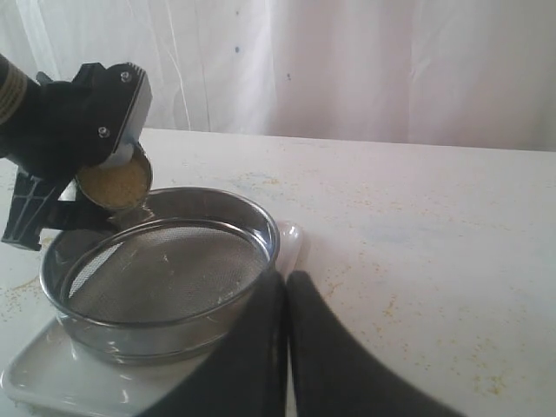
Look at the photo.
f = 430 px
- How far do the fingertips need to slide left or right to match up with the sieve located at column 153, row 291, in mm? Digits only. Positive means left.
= +115
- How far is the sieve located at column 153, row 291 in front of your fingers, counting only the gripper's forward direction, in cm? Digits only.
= 24.7
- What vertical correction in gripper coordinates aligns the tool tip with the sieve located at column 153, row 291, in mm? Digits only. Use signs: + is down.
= +156
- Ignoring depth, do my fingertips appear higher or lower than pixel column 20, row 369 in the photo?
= higher
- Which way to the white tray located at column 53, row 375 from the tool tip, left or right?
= left
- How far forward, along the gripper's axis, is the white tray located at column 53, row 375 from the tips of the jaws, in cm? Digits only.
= 16.1
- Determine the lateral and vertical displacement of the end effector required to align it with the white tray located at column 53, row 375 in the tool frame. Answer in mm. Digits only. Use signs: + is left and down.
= (+170, +173)
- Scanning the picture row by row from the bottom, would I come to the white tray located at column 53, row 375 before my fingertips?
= yes
